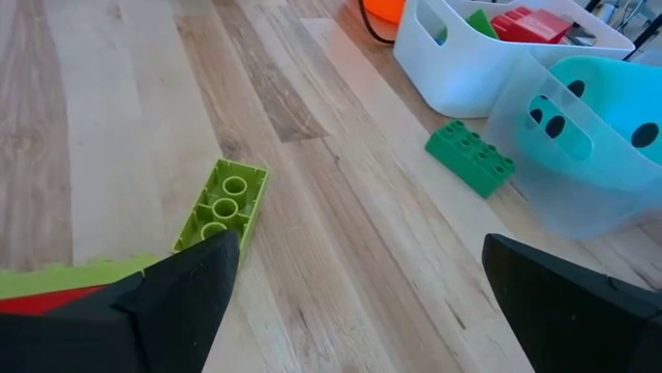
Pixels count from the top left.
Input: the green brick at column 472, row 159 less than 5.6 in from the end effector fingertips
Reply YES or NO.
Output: NO.
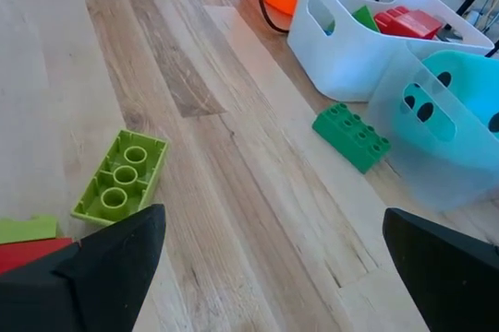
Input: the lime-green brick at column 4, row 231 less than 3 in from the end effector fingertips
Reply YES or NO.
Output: NO.
